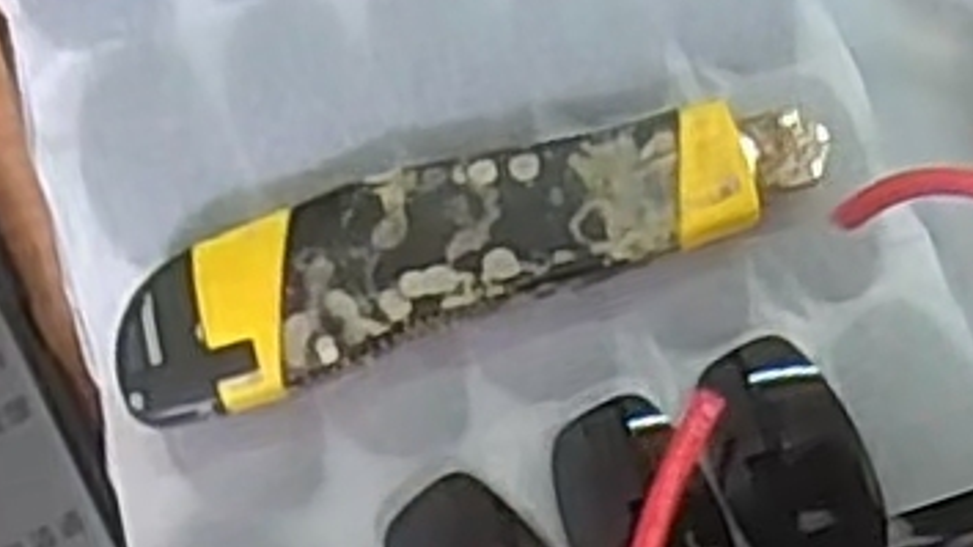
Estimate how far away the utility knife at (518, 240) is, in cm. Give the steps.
Edge pixels: (115, 380), (822, 123)
Physical size parallel to the image plane ≈ 16.8 cm
Apparent size = sqrt((822 - 115)^2 + (380 - 123)^2) = 752 px
Focal length ≈ 1610 px
Distance = focal length * physical size / apparent size = 1610 * 16.8 / 752 = 36.0 cm
